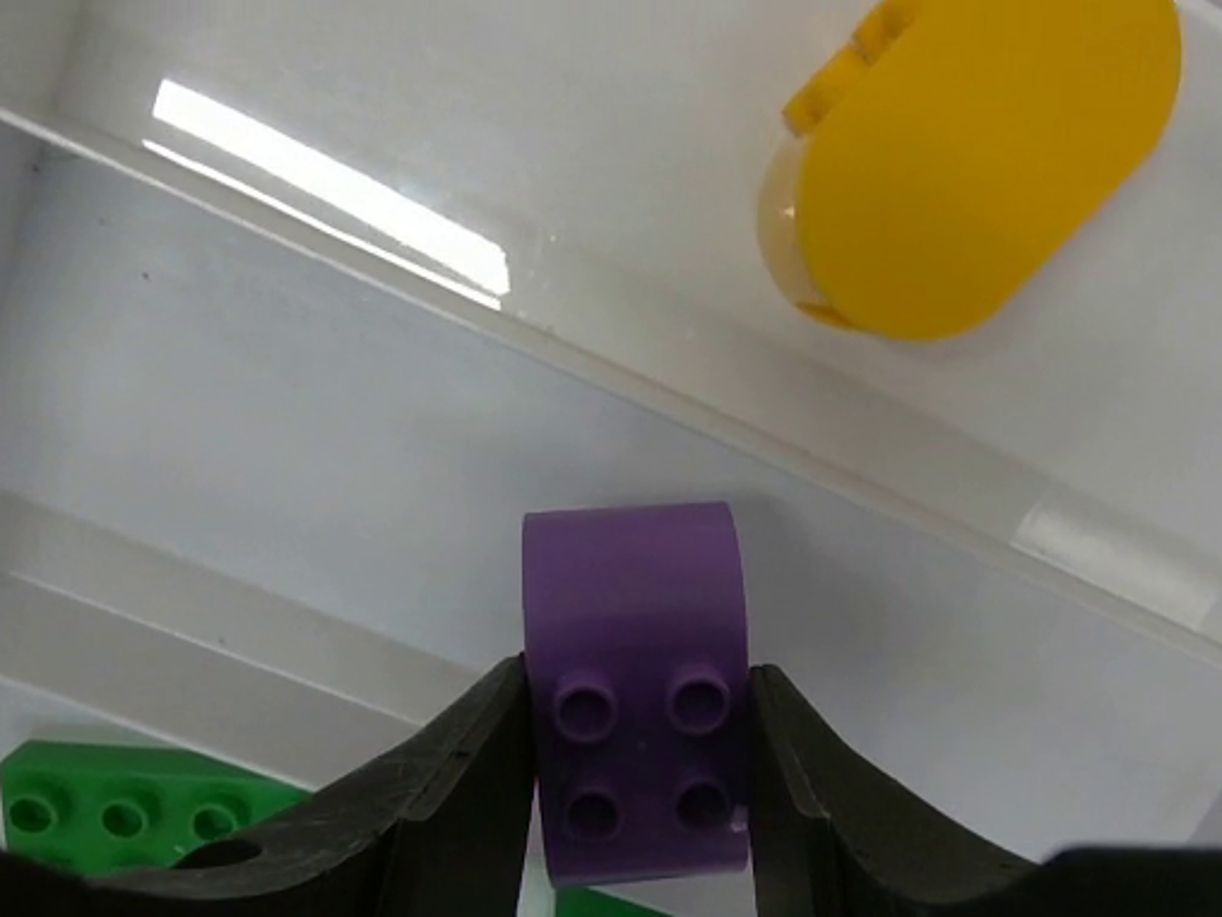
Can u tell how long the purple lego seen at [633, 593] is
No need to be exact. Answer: around 5 centimetres
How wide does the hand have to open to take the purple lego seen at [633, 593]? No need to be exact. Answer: around 3 centimetres
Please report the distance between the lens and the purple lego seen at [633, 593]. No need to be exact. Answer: around 13 centimetres
